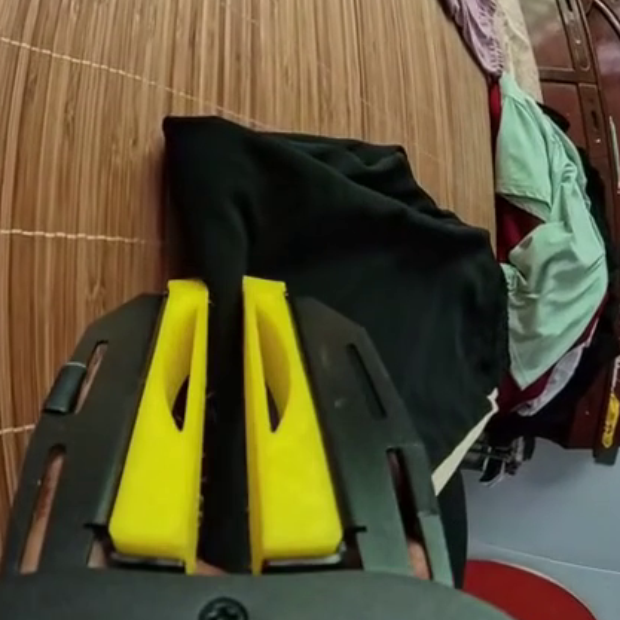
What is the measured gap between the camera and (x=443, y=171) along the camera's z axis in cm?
46.8

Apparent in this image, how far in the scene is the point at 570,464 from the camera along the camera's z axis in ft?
4.91

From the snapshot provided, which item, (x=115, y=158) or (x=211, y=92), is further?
(x=211, y=92)

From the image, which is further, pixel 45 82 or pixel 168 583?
pixel 45 82

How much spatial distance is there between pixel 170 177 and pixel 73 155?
0.135ft

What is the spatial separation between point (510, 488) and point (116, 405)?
75.31 inches

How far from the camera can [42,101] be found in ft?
0.35

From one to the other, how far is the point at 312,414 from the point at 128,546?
0.142ft

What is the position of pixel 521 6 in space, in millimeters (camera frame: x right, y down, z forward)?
(850, -1088, 1239)

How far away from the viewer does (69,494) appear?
6.0 cm

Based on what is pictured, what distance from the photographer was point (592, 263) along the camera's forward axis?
76.1 centimetres

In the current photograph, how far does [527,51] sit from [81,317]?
5.233ft

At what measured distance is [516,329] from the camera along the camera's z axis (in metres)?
0.76

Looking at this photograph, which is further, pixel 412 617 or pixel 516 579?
pixel 516 579

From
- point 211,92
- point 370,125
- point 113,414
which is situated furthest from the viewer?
point 370,125

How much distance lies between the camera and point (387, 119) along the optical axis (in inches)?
13.25

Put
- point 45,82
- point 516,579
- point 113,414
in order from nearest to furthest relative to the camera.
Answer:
1. point 113,414
2. point 45,82
3. point 516,579

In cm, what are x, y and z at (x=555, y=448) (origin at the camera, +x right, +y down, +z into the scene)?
(100.8, 54.7, 152.6)

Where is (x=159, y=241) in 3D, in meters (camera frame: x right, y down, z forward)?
(-0.058, -0.027, 0.153)

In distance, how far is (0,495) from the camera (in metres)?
0.10

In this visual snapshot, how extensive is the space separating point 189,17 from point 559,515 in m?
1.99

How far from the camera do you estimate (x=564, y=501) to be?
1.49 meters

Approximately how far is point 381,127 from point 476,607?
1.094 ft
